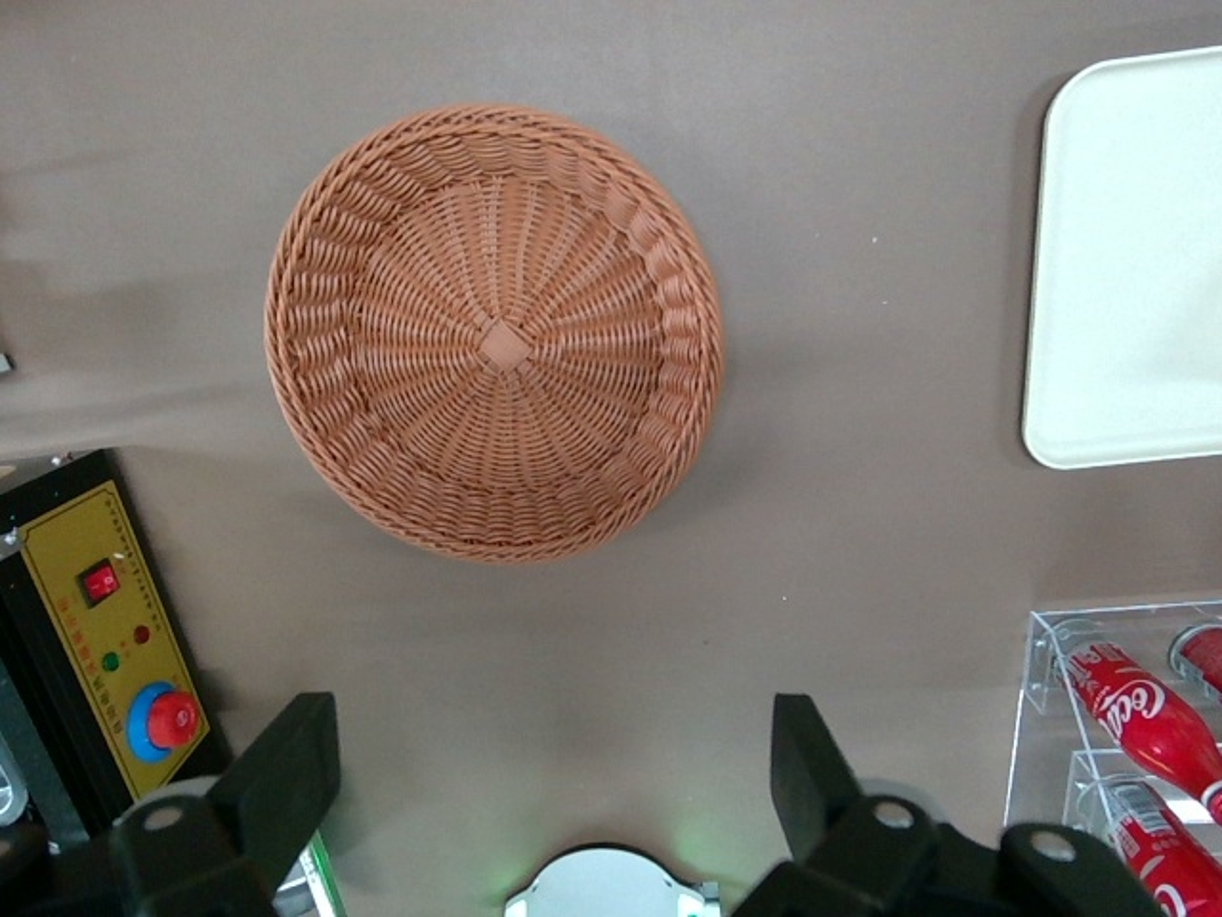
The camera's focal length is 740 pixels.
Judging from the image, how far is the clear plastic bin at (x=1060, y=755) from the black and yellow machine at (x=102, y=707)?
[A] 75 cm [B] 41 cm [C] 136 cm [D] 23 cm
A
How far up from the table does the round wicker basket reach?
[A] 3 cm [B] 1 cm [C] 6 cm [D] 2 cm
C
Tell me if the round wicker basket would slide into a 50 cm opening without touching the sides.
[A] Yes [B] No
A
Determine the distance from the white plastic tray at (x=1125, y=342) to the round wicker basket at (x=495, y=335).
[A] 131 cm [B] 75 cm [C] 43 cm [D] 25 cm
C
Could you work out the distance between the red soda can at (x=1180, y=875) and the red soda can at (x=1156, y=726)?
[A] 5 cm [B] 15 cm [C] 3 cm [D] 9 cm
D
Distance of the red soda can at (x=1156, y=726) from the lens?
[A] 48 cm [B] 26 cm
A
